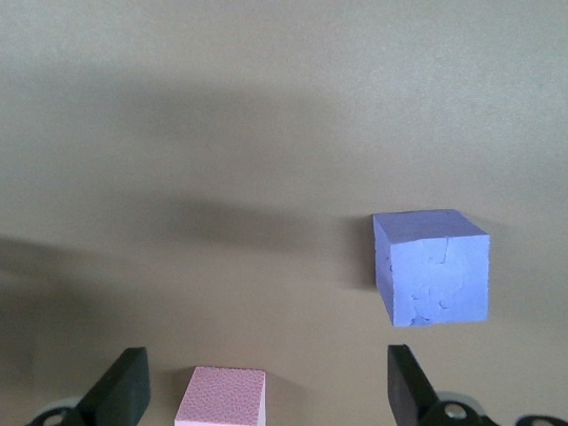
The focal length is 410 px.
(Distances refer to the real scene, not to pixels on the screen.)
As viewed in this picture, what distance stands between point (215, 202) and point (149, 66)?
10.6cm

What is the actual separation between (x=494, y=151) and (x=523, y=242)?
0.074 metres

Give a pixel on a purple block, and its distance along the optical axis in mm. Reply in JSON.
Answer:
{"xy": [430, 269], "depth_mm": 251}

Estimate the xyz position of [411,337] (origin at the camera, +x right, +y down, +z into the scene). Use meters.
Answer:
(0.103, 0.100, 0.328)

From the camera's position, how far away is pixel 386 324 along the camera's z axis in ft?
1.072

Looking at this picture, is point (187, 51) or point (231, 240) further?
point (231, 240)

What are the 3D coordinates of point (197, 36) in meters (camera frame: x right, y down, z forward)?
(-0.059, -0.121, 0.275)

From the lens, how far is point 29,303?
34.6 centimetres

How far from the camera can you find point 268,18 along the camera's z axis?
268 millimetres

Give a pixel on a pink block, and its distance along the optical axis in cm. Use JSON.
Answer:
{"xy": [220, 411], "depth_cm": 30.3}

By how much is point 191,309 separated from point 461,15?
11.54 inches

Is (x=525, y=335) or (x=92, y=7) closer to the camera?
(x=92, y=7)

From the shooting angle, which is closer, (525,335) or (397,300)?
(397,300)

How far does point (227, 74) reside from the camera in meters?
0.281

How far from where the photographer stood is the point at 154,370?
35.5 centimetres

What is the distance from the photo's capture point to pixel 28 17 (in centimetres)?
28.0

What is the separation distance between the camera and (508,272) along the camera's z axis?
306 millimetres

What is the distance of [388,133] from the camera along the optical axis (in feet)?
0.932

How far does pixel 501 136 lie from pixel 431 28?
89 mm
